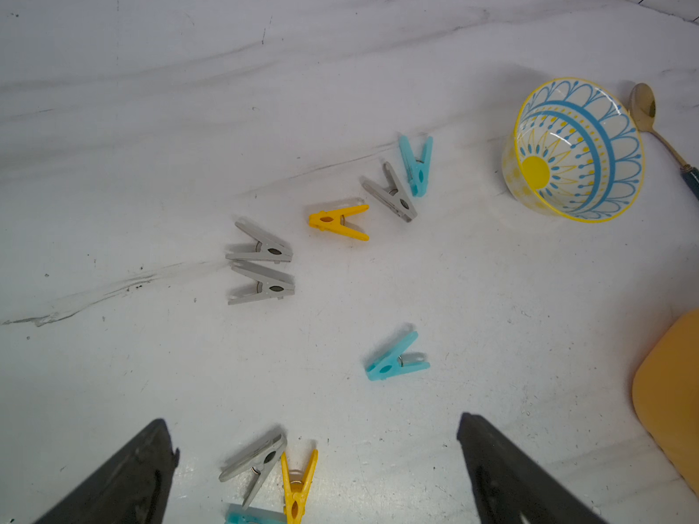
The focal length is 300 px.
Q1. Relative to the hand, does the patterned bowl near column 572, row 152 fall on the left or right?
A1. Easy: right.

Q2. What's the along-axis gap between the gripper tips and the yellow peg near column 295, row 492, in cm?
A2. I'd say 6.8 cm.

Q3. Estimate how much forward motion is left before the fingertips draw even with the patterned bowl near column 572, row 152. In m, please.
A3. Looks like 0.243 m.

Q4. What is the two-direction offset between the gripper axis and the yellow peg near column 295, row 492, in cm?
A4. Shift 0.8 cm to the left and 16.8 cm down.

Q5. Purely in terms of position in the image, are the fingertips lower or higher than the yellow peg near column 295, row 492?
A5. In the image, the fingertips appear higher than the yellow peg near column 295, row 492.

